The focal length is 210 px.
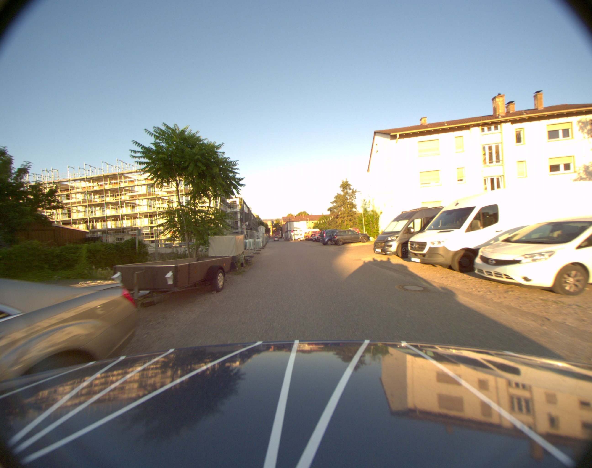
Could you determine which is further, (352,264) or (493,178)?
(493,178)

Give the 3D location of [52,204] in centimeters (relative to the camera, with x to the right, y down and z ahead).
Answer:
(-944, -123, 804)

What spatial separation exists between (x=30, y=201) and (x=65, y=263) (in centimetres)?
379

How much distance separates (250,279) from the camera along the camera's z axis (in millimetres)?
8046

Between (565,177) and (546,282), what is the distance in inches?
881

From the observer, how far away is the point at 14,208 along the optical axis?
711cm

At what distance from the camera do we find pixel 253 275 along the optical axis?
894 centimetres

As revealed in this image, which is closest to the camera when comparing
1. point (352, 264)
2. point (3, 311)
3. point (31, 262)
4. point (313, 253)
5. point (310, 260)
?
point (3, 311)

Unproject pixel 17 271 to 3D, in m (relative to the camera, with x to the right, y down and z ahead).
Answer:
(-7.06, 0.88, 5.24)

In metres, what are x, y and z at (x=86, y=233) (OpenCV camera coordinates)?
(-10.13, -0.12, 9.99)

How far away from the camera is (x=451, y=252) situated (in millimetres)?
6413

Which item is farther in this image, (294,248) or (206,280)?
(294,248)

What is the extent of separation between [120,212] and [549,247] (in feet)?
133

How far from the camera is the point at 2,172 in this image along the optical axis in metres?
7.01

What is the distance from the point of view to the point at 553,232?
4.93m

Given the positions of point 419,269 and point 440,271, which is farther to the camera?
point 419,269

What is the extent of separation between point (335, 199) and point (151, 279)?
7890 cm

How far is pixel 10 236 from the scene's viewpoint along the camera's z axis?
7.30 m

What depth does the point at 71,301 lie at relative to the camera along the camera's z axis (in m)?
2.15

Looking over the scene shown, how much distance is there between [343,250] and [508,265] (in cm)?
1316

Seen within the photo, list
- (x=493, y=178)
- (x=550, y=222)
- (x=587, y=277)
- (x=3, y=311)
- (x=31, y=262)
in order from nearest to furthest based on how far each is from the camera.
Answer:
(x=3, y=311)
(x=587, y=277)
(x=31, y=262)
(x=550, y=222)
(x=493, y=178)

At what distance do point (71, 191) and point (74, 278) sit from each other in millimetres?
39393

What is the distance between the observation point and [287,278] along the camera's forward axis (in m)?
7.90
